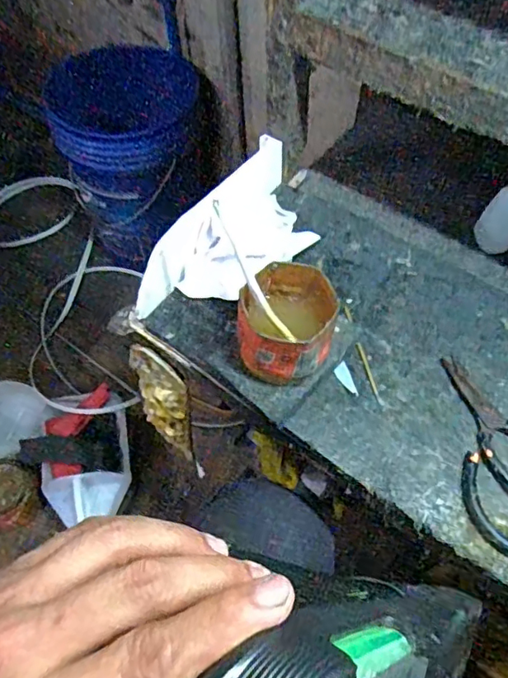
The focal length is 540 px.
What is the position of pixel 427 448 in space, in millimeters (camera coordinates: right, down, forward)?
(148, 93, 462)

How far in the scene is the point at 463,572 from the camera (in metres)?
0.415

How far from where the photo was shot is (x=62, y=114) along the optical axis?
1.048 meters

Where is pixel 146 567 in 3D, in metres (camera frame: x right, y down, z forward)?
(-0.036, 0.076, 0.181)

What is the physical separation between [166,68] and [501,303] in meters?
0.856

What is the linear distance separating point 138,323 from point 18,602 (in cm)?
38.2

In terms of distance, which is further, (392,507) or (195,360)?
(195,360)

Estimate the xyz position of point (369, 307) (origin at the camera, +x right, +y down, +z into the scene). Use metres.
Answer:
(0.116, -0.032, 0.541)

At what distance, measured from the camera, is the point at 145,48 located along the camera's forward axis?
1052 millimetres

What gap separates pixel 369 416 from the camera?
1.568 ft

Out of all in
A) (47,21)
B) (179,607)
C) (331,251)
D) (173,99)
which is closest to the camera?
(179,607)

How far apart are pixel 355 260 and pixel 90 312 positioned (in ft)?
2.736

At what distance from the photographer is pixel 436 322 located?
1.744 ft

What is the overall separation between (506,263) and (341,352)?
0.219 meters

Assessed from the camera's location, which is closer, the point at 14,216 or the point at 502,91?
the point at 502,91

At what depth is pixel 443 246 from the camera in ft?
1.901

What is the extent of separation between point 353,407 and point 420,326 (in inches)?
4.61

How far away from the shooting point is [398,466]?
0.455m

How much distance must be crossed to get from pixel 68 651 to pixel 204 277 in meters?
0.409

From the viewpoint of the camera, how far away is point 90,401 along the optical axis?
1.013 m

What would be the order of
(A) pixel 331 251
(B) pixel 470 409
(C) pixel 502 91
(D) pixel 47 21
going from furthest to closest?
(D) pixel 47 21
(A) pixel 331 251
(B) pixel 470 409
(C) pixel 502 91

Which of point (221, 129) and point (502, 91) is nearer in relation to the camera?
point (502, 91)

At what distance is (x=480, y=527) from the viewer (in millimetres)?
423
